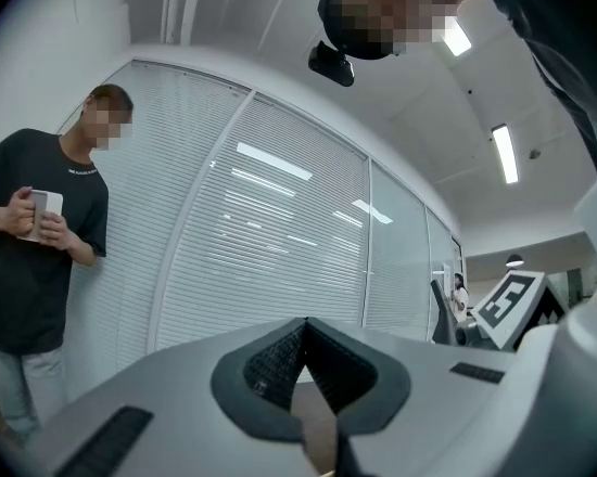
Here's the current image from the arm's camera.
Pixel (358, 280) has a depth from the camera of 95.9 centimetres.
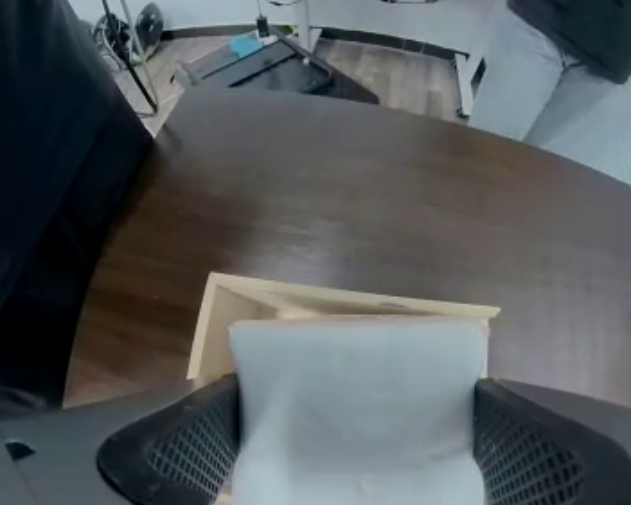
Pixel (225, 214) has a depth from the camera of 24.0 centimetres.
